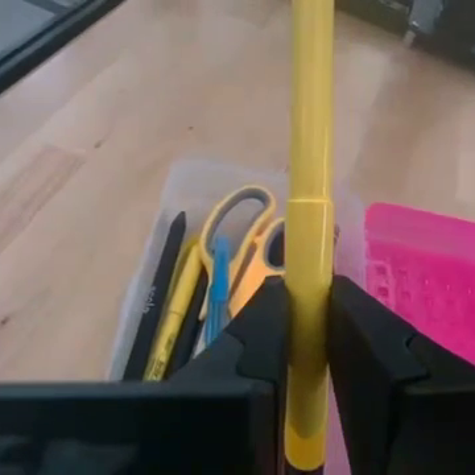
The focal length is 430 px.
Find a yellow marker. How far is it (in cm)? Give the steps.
Pixel: (310, 173)
Endpoints: (285, 235), (333, 235)
Apparent span = 333 - 285 = 48 px
True span: about 1.1 cm
Depth = focal length * true span / apparent span = 430 * 1.1 / 48 = 9.9 cm
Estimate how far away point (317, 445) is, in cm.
10.2
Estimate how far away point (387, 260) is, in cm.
31.4
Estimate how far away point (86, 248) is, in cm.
27.0
